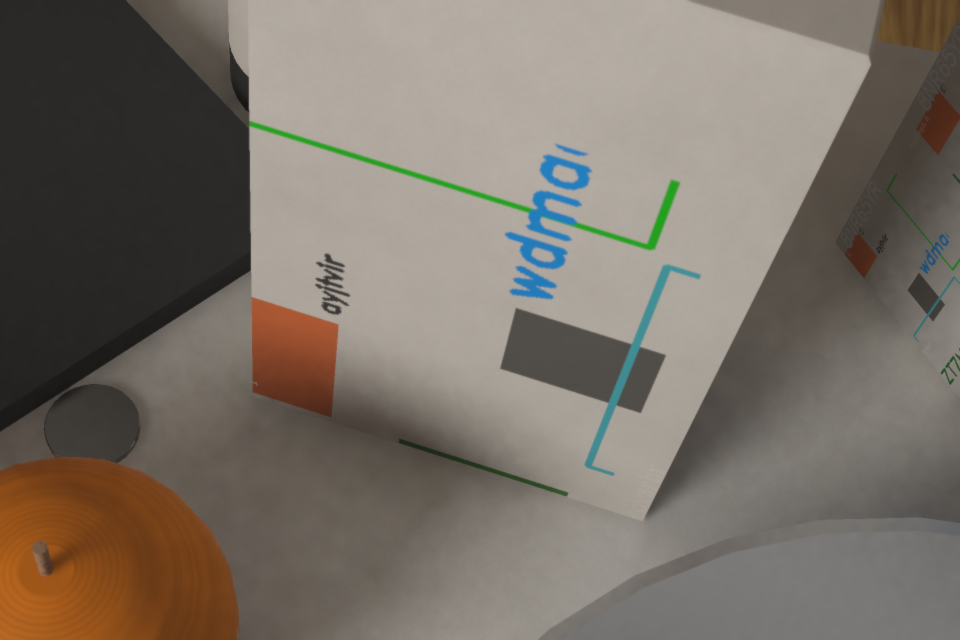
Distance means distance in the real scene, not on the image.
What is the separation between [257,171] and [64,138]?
4.63 inches

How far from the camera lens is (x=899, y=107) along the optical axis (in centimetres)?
44.5

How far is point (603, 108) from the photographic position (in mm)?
256

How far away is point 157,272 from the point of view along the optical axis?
381mm

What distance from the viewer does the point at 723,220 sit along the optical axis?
0.271 meters

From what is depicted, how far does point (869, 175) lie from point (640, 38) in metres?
0.207

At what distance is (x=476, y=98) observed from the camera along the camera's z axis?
0.263 m

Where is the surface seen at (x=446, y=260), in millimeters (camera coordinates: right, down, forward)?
(-6, -11, 305)

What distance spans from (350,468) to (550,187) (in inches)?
4.60

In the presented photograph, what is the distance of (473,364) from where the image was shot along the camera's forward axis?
0.334m

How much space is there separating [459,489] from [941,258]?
0.127m

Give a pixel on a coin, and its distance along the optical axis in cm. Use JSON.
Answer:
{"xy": [92, 424], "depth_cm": 36.6}

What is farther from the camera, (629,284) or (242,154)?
(242,154)

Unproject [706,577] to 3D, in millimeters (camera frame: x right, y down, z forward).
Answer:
(45, 51, 321)

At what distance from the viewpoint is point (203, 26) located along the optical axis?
1.415ft

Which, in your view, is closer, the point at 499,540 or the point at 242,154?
the point at 499,540

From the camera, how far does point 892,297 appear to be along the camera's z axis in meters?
0.405

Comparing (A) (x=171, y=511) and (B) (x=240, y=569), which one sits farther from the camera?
(B) (x=240, y=569)
